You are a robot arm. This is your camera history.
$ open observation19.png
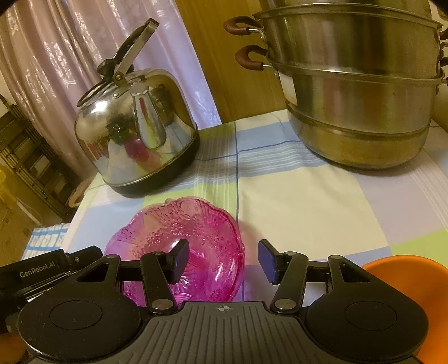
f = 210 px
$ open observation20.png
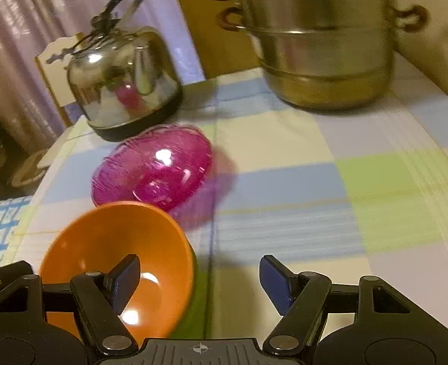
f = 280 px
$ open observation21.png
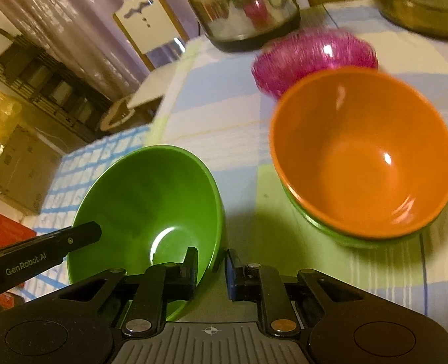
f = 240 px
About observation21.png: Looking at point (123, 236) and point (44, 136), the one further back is point (44, 136).
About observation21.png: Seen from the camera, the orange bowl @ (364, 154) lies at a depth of 21.3 centimetres.
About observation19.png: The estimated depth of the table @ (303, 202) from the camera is 25.4 centimetres.
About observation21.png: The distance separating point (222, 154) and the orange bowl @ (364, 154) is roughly 18.4 centimetres.
